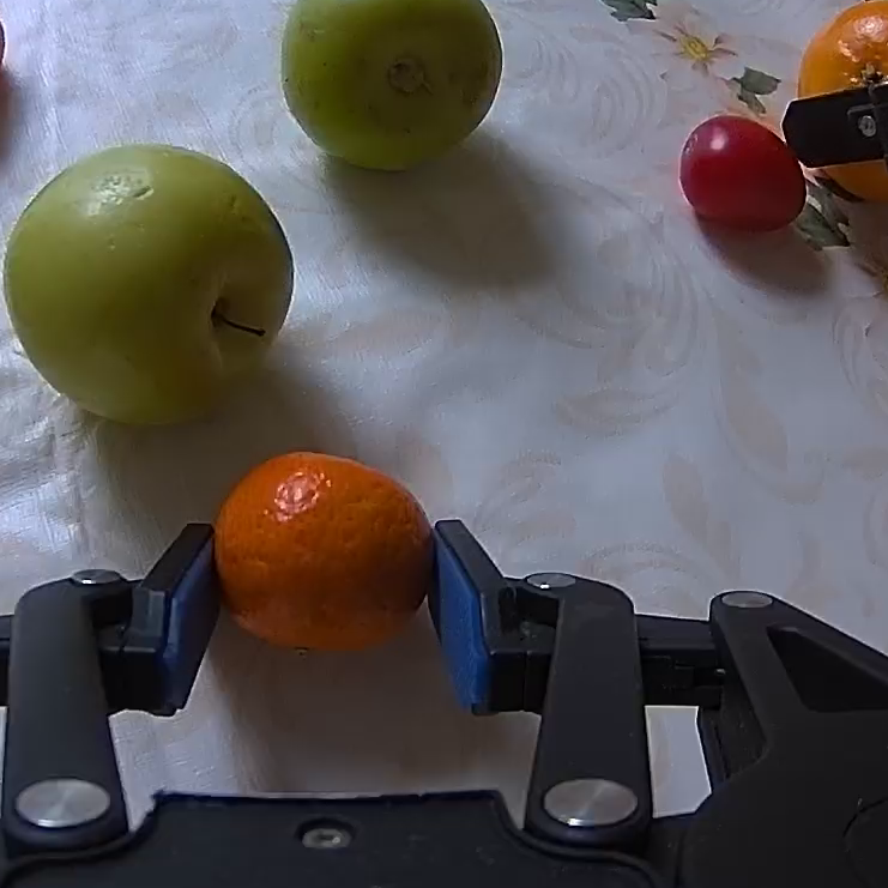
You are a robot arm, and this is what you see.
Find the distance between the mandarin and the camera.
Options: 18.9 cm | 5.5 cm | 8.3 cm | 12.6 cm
12.6 cm

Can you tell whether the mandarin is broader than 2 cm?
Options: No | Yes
Yes

